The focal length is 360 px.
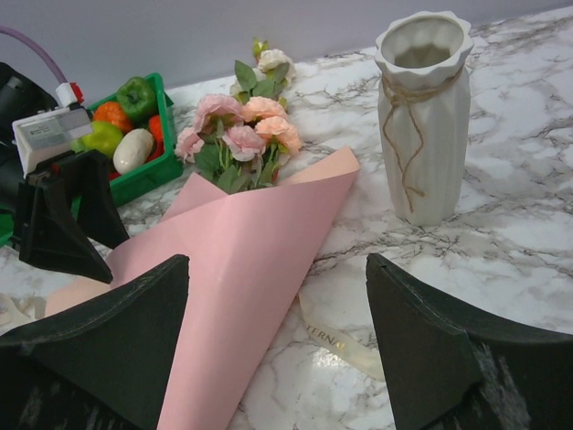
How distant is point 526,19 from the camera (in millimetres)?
556

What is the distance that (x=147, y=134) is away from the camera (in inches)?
25.68

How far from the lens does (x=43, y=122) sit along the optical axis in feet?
1.008

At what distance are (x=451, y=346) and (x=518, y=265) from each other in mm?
396

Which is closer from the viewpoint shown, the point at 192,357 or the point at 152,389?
the point at 152,389

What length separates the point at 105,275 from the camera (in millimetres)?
372

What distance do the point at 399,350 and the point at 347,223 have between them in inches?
15.23

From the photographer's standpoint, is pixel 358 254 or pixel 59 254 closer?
pixel 59 254

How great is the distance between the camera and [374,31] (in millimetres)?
619

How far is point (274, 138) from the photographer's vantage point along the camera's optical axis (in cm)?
54.2

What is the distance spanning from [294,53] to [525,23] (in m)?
0.379

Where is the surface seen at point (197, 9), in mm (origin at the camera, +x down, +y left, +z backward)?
(-354, 153, -615)

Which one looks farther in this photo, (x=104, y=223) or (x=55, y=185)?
(x=104, y=223)

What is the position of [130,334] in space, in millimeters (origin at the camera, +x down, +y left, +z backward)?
(32, 41, -95)

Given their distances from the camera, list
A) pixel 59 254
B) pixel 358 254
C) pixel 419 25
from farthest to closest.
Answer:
pixel 358 254
pixel 59 254
pixel 419 25

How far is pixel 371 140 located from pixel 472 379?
1.665ft

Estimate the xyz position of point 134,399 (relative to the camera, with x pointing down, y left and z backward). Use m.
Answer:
(0.050, 0.041, -0.097)

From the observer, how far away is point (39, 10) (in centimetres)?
64.6

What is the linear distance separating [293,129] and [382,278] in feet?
1.482

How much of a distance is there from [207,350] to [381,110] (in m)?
0.291

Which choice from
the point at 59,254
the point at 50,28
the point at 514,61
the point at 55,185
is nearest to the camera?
the point at 55,185

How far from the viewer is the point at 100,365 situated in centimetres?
8.1

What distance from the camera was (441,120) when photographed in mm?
290
